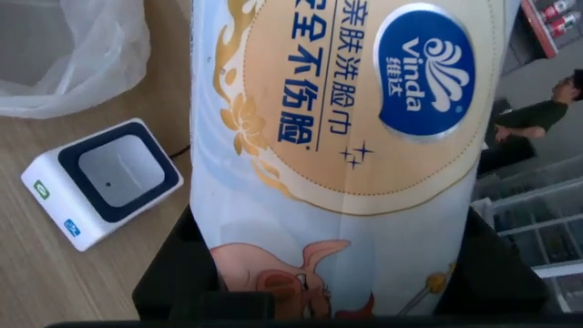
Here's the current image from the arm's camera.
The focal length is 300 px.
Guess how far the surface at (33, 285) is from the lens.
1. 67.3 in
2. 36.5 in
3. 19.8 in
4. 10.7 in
4
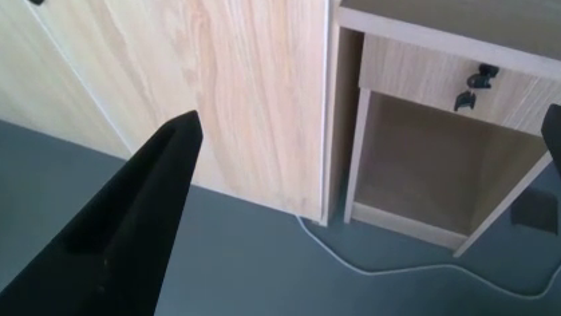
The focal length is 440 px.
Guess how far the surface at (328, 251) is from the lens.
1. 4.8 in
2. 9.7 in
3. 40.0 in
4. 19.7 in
3
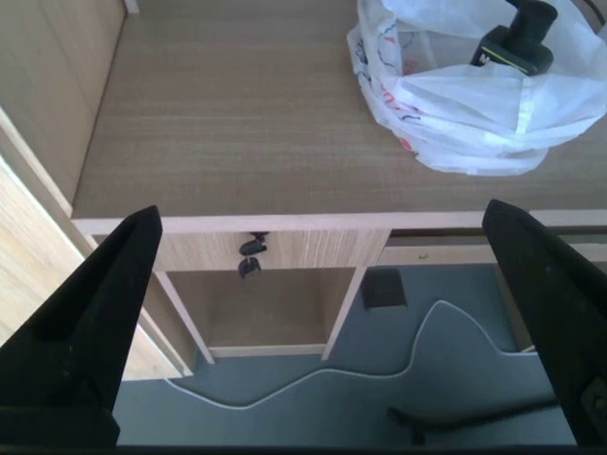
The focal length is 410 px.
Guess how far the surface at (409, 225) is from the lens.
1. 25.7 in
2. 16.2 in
2
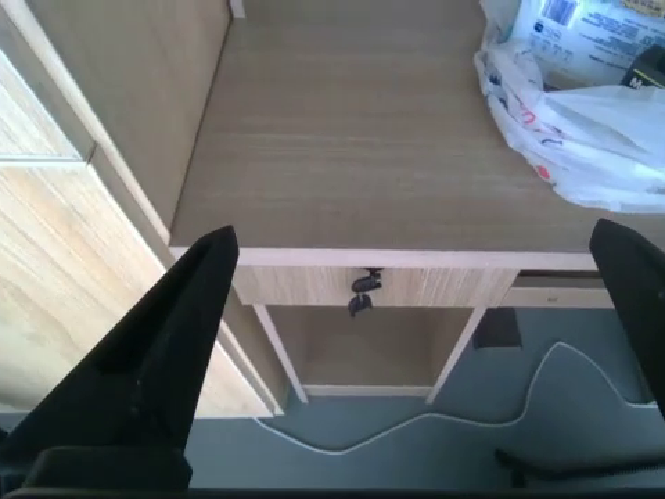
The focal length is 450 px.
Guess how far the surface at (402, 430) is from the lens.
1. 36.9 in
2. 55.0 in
1
